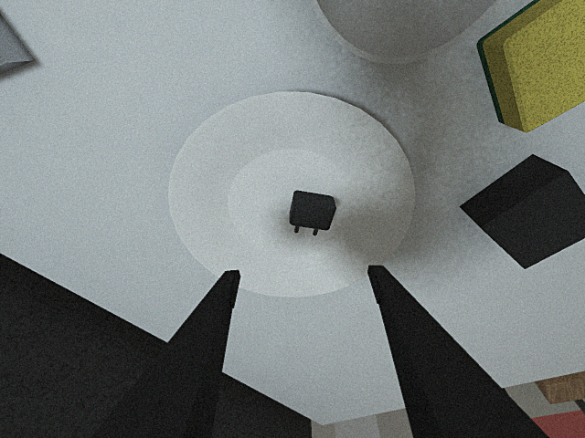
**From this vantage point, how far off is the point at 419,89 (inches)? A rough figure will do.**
7

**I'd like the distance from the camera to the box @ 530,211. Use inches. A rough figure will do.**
8

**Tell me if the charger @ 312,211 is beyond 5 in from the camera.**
Yes.

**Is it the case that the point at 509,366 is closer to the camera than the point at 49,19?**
No.

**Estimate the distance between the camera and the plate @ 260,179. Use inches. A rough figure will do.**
9

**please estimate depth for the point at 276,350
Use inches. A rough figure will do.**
17

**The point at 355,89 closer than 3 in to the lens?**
No.

